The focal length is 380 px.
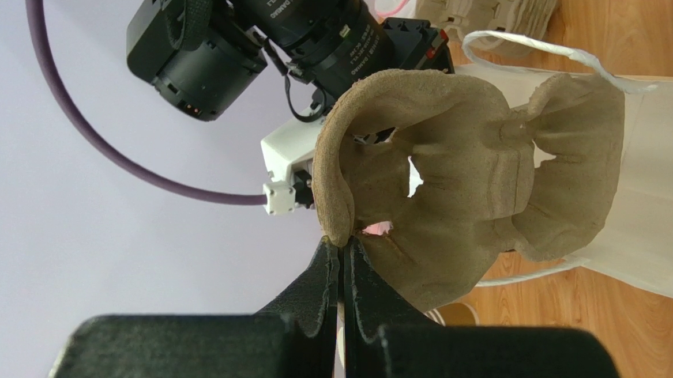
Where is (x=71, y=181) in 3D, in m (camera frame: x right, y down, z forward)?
(-0.432, -0.012, 0.614)

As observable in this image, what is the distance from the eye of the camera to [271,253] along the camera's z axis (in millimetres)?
763

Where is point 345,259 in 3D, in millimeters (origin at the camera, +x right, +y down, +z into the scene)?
(3, 21, 113)

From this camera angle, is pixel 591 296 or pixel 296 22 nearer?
pixel 296 22

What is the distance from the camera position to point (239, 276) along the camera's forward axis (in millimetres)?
734

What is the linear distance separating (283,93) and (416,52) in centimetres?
56.3

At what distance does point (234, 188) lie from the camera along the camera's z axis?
735 millimetres

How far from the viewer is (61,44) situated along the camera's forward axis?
619 millimetres

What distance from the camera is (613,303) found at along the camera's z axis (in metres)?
0.470

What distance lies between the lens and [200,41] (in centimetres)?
21.0

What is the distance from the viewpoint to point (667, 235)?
41.6 cm

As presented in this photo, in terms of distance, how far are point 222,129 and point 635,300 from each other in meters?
0.697

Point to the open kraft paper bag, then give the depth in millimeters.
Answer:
(664, 200), 419 millimeters

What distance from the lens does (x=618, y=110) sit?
154 mm

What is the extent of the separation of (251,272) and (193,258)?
113 mm

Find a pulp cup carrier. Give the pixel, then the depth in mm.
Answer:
[455,182], 157 mm

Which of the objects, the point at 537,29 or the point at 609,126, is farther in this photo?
the point at 537,29

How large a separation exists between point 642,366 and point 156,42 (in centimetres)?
61.0

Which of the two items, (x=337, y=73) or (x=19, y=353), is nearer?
(x=337, y=73)
